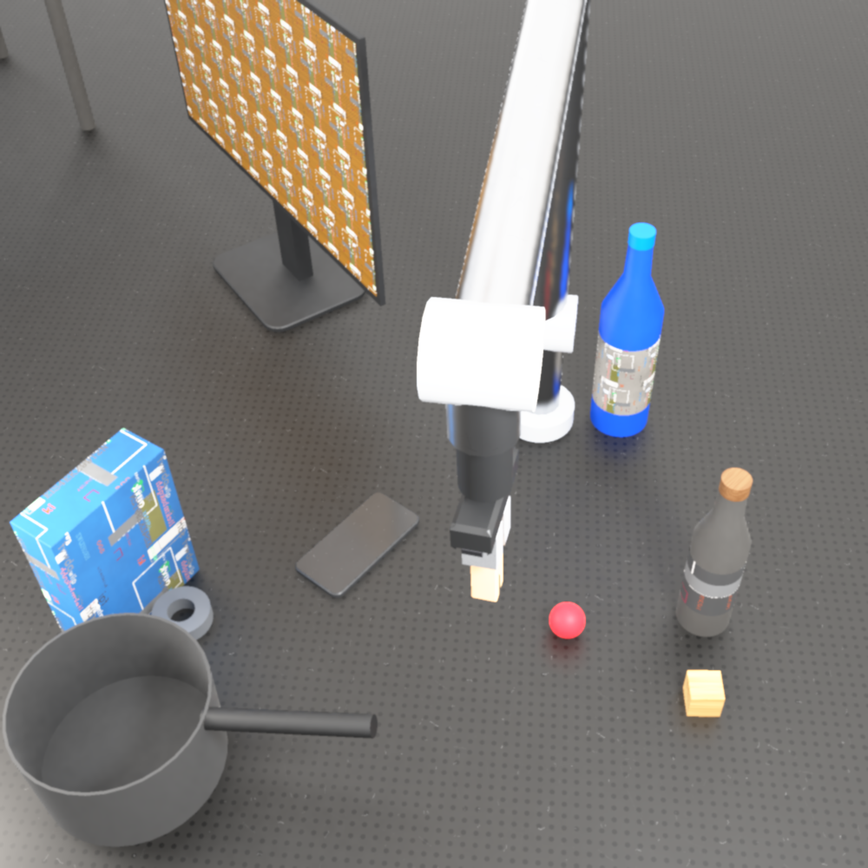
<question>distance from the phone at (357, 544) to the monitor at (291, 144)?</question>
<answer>Roughly 0.54 m in a straight line.</answer>
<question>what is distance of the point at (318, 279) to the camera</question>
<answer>The camera is 1.69 m from the point at (318, 279).</answer>
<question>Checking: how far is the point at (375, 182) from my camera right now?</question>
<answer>Around 1.30 m.</answer>
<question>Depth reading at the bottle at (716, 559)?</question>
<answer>The camera is 1.13 m from the bottle at (716, 559).</answer>
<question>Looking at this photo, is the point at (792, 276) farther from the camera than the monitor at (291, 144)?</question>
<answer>yep</answer>
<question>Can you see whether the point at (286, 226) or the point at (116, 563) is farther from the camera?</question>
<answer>The point at (286, 226) is further.</answer>
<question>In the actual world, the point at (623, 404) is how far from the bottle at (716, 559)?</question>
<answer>I get 0.33 m.</answer>
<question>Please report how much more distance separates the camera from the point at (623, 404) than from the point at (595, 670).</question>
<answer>0.20 m behind.</answer>
